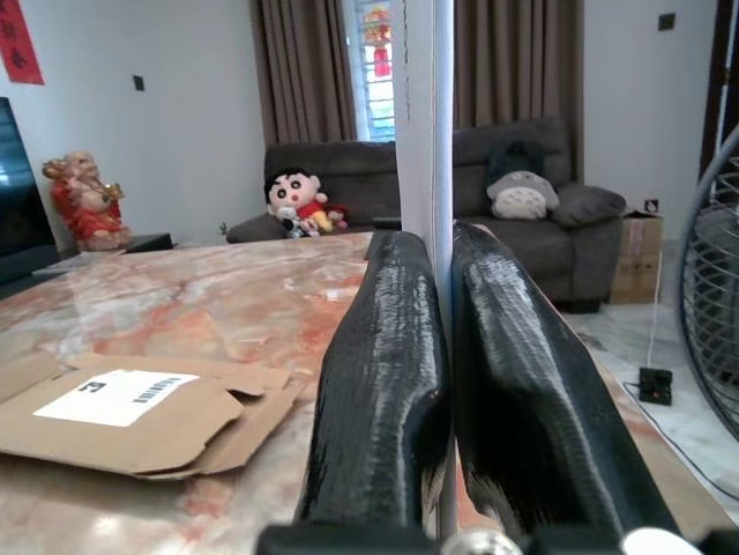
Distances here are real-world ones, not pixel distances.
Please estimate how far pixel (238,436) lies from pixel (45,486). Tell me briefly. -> Best guess: 137 mm.
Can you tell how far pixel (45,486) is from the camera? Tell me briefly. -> I'd estimate 331 mm.
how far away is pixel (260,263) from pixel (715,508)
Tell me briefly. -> About 750 mm, straight-line.
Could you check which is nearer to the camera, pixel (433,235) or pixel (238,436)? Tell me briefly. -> Pixel (433,235) is closest.
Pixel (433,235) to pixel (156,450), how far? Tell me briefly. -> I'd say 322 mm.
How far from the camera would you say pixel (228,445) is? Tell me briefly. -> The camera is 328 mm from pixel (228,445).
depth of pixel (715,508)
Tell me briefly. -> Roughly 260 mm.
